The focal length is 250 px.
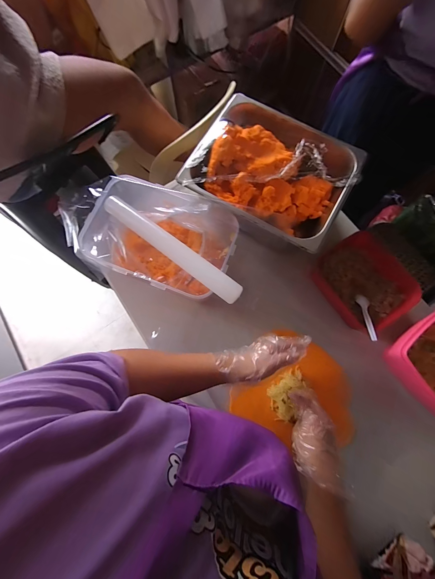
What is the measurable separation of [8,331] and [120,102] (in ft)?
4.114

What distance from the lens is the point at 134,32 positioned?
889mm

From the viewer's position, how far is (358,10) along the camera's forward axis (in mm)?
475

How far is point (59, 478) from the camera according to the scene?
0.158 m

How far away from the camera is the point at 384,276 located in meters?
0.604

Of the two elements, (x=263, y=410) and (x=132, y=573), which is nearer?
(x=132, y=573)

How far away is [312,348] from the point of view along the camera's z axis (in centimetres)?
62.6

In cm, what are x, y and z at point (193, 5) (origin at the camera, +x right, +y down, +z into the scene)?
(-8.6, -100.5, 89.5)

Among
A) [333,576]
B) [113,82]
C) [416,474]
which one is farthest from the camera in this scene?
[113,82]

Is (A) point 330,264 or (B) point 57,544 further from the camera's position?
(A) point 330,264

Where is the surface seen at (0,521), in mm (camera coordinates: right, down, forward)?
(-111, 119, 129)

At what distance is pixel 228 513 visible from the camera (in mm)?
231

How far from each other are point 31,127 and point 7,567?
0.705 metres

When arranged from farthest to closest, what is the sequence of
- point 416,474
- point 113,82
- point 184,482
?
point 113,82, point 416,474, point 184,482

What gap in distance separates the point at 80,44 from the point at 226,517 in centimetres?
157.4

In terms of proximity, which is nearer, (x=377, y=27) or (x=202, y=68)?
(x=377, y=27)

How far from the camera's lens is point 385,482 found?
0.528 m

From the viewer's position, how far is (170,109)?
1.339m

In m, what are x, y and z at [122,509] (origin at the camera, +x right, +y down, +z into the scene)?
(-0.063, 0.147, 0.169)

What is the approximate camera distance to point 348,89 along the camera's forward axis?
26.82 inches

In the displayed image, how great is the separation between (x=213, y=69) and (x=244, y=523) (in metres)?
1.676

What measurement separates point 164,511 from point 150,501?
0.012 metres

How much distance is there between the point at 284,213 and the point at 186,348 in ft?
1.289
